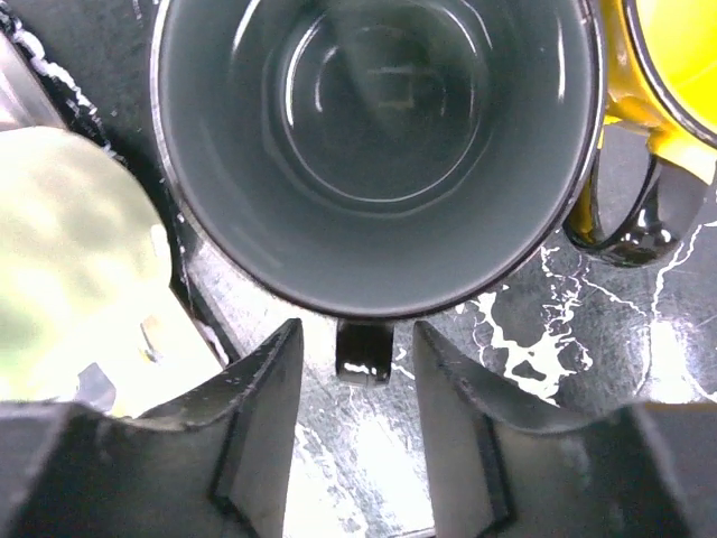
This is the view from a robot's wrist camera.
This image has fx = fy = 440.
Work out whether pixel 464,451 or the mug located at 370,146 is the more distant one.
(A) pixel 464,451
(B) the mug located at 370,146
B

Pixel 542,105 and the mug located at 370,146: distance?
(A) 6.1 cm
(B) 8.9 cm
A

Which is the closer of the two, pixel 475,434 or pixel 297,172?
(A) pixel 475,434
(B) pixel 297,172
A

